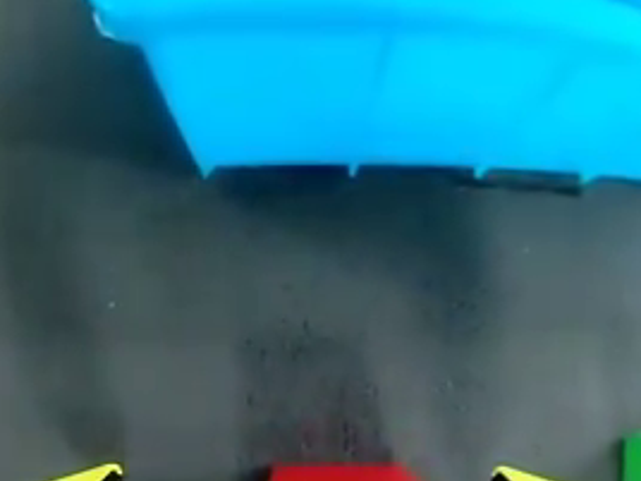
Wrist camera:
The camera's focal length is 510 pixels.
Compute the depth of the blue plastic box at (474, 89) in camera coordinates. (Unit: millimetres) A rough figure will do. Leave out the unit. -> 90
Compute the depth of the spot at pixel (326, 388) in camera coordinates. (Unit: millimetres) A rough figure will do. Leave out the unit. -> 114
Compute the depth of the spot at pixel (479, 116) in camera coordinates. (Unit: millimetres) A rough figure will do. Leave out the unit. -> 100
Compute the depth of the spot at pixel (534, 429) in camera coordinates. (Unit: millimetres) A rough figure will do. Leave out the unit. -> 113
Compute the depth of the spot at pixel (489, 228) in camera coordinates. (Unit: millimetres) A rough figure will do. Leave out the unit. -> 127
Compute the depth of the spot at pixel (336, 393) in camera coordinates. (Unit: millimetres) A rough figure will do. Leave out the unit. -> 114
